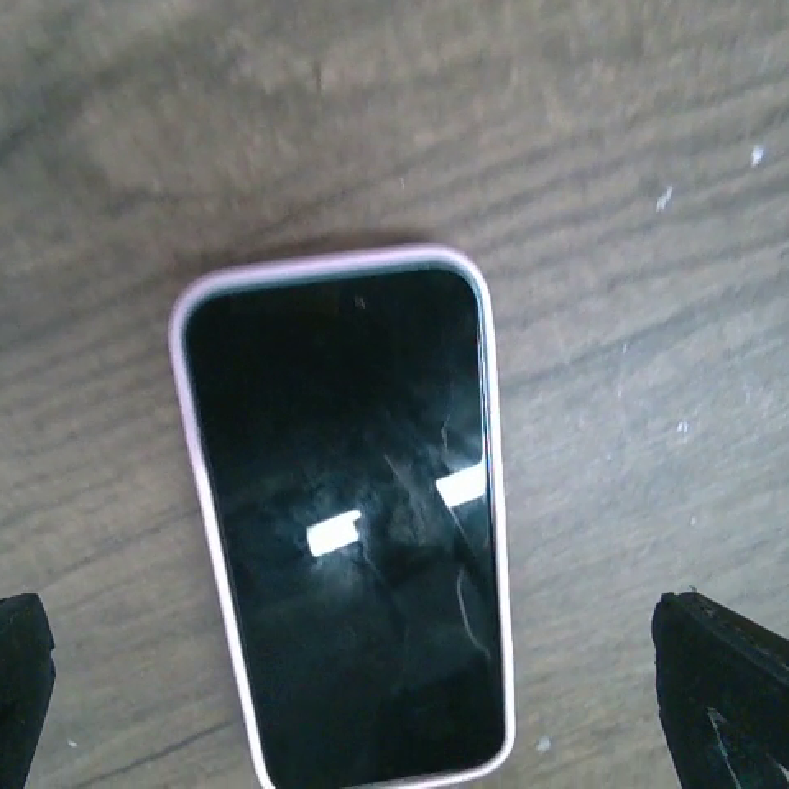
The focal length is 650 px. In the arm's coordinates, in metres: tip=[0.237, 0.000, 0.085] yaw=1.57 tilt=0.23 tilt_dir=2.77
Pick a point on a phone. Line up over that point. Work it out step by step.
Phone: pixel (336, 382)
Where the gripper would land: (325, 478)
Gap right in the picture ≈ 0.003 m
Gap up in the picture ≈ 0.025 m
Picture right, in the arm's axes = (cos(yaw), sin(yaw)) = (cos(1.57), sin(1.57)) = (0.001, 1.000)
Picture up, in the arm's axes = (-sin(yaw), cos(yaw)) = (-1.000, 0.001)
Move = gap right · picture right + gap up · picture up = 0.003 · (0.001, 1.000) + 0.025 · (-1.000, 0.001) = (-0.025, 0.003) m
New position = tip + move = (0.237, 0.000) + (-0.025, 0.003) = (0.212, 0.003) m
Length of the move = √((-0.025)² + 0.003²) = 0.025 m
Lined up before moving (within 0.02 m)? 0.025 ≥ 0.02, so no
